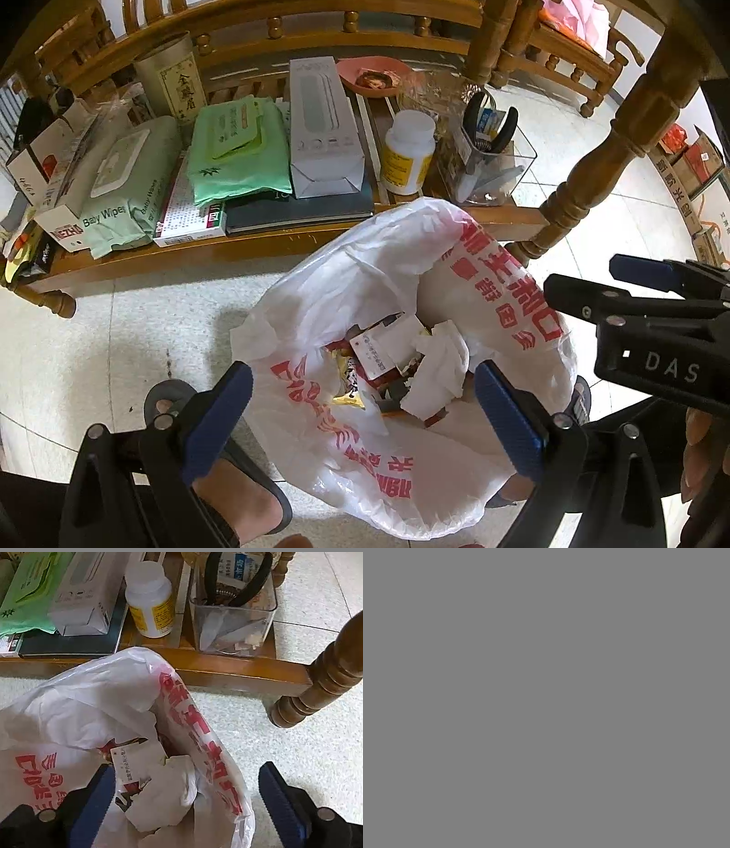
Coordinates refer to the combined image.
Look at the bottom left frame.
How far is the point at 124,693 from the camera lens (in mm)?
246

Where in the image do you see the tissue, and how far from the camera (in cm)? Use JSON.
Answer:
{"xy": [165, 795], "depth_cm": 29.8}

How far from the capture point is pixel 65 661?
27.7cm

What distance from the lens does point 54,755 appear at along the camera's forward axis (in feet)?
0.922

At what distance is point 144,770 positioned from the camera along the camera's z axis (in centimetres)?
33.5

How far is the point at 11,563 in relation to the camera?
29.2cm

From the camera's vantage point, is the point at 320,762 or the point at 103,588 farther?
the point at 320,762

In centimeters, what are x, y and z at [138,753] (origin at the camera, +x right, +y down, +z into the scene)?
(-6.3, 7.6, 34.2)

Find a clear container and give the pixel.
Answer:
(235, 621)

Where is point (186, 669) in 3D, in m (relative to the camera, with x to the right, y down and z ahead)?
(0.005, -0.033, 0.268)

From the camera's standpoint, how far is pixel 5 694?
46.3cm

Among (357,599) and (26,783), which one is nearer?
(26,783)

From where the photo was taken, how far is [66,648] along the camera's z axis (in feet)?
0.878

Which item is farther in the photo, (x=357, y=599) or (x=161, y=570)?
(x=357, y=599)

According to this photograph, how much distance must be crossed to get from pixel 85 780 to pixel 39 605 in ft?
0.823

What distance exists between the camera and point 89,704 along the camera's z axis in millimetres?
238

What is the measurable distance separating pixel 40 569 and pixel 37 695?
18.0 cm

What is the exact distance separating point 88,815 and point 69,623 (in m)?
0.226

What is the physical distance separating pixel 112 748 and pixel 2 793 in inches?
7.54
